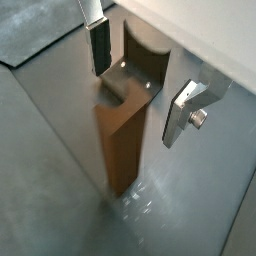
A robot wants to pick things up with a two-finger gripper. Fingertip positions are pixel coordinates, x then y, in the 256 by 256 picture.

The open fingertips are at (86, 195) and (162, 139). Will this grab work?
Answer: No

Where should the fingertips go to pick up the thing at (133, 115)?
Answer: [[90, 147], [149, 108]]

